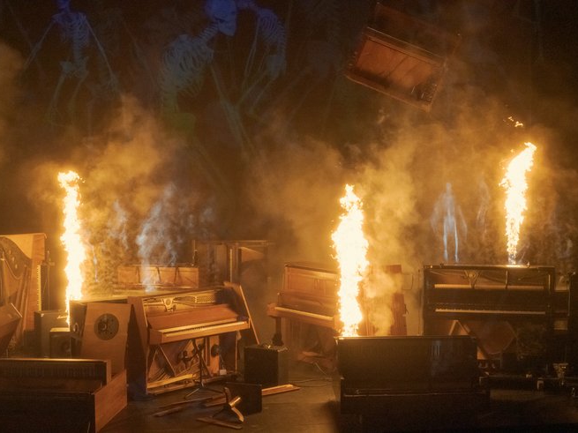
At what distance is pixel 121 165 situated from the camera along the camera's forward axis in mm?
13132

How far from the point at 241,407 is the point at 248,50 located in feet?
33.3

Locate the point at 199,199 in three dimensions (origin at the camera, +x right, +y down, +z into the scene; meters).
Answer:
(-2.39, -0.45, 13.87)

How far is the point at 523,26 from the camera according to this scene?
11.1m

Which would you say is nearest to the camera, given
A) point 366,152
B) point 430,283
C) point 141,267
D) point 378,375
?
point 378,375

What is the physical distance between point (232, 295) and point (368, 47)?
4686 mm

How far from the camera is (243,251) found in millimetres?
10380

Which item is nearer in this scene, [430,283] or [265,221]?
[430,283]

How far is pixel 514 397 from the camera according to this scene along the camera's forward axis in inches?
274

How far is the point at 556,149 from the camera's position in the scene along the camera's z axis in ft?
35.9

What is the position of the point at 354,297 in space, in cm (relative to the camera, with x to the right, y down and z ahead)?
(101, 126, 798)

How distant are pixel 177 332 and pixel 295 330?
2.48 m

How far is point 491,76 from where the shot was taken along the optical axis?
1153 cm

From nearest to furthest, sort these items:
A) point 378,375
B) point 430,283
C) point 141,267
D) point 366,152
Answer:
point 378,375 → point 430,283 → point 141,267 → point 366,152

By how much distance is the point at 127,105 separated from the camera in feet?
44.2

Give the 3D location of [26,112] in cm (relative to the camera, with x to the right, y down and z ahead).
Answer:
(-647, -256, 1273)

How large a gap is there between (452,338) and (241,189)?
8560 mm

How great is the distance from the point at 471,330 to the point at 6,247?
8.30 metres

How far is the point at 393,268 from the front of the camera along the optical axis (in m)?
8.26

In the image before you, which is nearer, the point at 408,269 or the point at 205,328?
the point at 205,328

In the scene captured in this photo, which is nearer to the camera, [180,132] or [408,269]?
[408,269]

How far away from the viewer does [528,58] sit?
36.6 ft

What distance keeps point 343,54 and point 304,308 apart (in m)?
7.68
